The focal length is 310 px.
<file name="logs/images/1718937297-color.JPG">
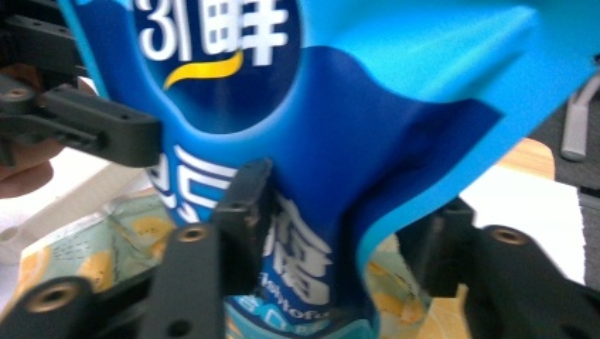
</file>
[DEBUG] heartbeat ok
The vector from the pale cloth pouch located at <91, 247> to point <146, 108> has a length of 116 millimeters.
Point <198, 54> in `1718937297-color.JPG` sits 98 millimeters from the camera.
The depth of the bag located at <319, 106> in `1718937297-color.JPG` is 81 millimeters.
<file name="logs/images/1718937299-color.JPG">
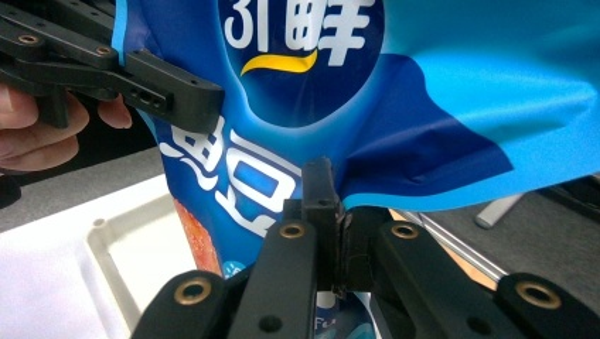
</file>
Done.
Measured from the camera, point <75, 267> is 381 millimeters away.
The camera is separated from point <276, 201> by 124 millimeters.
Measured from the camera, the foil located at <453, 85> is 77 millimeters away.
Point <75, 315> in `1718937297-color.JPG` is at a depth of 49 millimeters.
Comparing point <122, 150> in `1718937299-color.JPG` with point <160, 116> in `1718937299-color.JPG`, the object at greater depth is point <122, 150> in `1718937299-color.JPG`.
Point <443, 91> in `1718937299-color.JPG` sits 81 millimeters from the camera.
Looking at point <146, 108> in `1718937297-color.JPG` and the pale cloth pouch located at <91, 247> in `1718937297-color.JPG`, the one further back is the pale cloth pouch located at <91, 247> in `1718937297-color.JPG`.
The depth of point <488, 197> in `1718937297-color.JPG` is 281 millimeters.
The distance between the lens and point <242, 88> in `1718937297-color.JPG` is 96 millimeters.
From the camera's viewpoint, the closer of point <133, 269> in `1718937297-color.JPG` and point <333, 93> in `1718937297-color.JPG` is point <333, 93> in `1718937297-color.JPG`.
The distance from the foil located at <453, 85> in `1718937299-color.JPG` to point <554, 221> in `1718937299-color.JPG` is 1755 millimeters.
